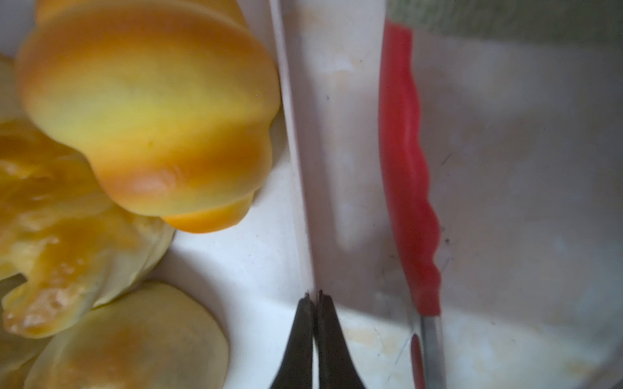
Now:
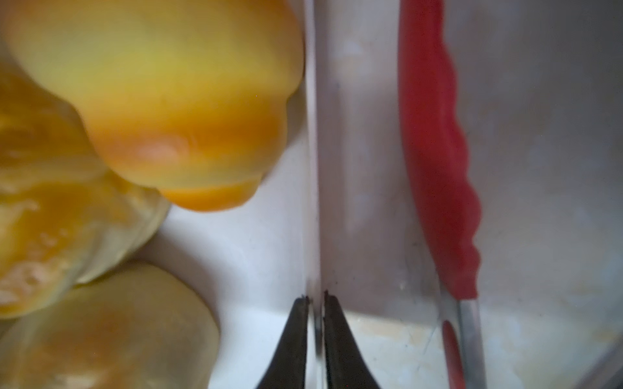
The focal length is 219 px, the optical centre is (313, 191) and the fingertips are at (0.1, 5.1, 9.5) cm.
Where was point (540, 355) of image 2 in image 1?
[512, 380]
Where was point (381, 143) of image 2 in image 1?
[366, 156]
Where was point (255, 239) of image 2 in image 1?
[251, 252]
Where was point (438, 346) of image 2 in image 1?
[408, 359]
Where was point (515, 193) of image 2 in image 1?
[492, 216]
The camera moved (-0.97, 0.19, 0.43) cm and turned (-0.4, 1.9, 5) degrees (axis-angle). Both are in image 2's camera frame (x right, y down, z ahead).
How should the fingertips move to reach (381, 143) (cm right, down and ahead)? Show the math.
In image 1: (366, 156)
Lens distortion: small
Without the rotation = (366, 156) rotated by (0.4, -1.9, -5) degrees = (355, 151)
Parallax in x = 355 - 381 = -26 px
Pixels from centre = 355 - 313 = 42 px
Depth = (focal length * move right - pixels from centre * move ahead) / parallax = (219 * (-0.97) - 42 * 0.43) / (-26) = (-212.43 - 18.06) / (-26) = -230.49 / (-26) = 8.9 cm
Right of the camera = (x - centre x) * depth / focal length = (381 - 313) * 8.9 / 219 = 2.8 cm
Down from the camera = (y - centre y) * depth / focal length = (143 - 191) * 8.9 / 219 = -2.0 cm
From the fingertips = (right, down, depth) - fingertips = (2.8, -2.0, 8.9) - (0.1, 5.1, 9.5) = (2.7, -7.1, -0.6) cm
Is that point where the fingertips would close? no
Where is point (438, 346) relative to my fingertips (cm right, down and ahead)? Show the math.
In image 1: (408, 359)
Lens distortion: small
Without the rotation = (408, 359) rotated by (0.4, -1.9, -5) degrees = (413, 346)
Parallax in x = 413 - 438 = -25 px
Pixels from centre = 413 - 313 = 100 px
Depth = (focal length * move right - pixels from centre * move ahead) / parallax = (219 * (-0.97) - 100 * 0.43) / (-25) = (-212.43 - 43) / (-25) = -255.43 / (-25) = 10.2 cm
Right of the camera: about 5.9 cm
Down from the camera: about 6.8 cm
From the fingertips = (right, down, depth) - fingertips = (5.9, 6.8, 10.2) - (0.1, 5.1, 9.5) = (5.8, 1.7, 0.7) cm
Is that point where the fingertips would close? no
